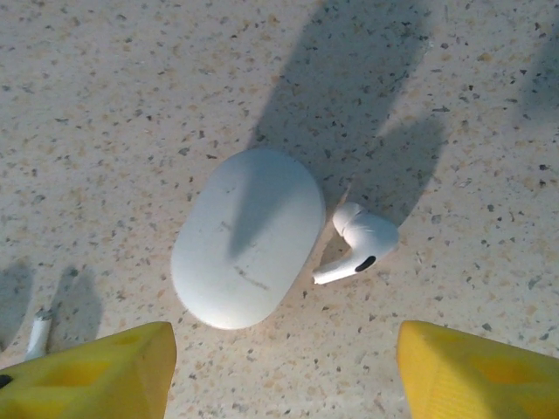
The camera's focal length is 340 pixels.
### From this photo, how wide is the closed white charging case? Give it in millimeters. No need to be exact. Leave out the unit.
40

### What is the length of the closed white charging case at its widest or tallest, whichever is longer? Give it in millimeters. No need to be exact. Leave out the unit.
60

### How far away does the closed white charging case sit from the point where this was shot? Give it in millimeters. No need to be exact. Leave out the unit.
105

